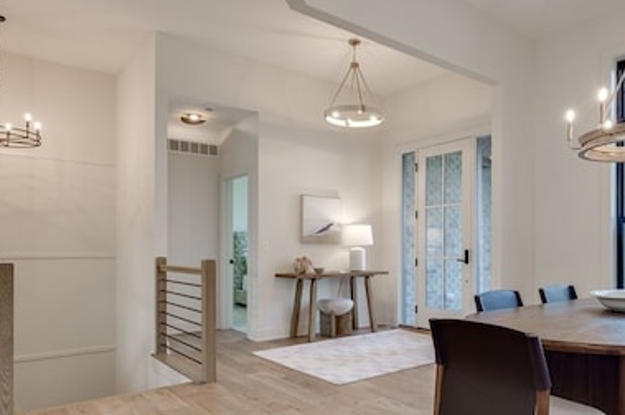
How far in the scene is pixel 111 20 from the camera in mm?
4812

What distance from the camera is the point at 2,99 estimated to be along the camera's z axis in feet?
18.7

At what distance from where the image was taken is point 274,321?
5.57 metres

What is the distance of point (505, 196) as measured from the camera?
4.27m

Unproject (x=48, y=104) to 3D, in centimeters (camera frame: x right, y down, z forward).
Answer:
(-298, -115, 593)

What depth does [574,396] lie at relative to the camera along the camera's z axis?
5.90 feet

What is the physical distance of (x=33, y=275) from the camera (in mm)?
5718

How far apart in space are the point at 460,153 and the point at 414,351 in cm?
250

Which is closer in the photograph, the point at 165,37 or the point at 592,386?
the point at 592,386

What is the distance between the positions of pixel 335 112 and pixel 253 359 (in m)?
2.65

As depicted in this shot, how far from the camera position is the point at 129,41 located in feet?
17.4

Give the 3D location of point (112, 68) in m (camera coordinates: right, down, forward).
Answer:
(-2.34, -1.64, 6.13)

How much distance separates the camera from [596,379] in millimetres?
1735

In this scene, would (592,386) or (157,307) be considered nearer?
(592,386)

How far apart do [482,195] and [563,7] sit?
2116mm

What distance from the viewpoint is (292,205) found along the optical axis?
19.3ft

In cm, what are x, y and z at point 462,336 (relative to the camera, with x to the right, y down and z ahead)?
(53, 45, 151)

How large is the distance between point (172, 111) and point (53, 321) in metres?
2.82

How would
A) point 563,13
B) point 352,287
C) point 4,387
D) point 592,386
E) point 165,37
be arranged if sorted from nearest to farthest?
point 592,386
point 4,387
point 563,13
point 165,37
point 352,287

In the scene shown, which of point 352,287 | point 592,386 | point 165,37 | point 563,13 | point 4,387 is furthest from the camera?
point 352,287

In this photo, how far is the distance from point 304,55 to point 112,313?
3941 millimetres

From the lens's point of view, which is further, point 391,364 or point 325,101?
point 325,101

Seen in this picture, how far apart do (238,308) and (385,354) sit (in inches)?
157
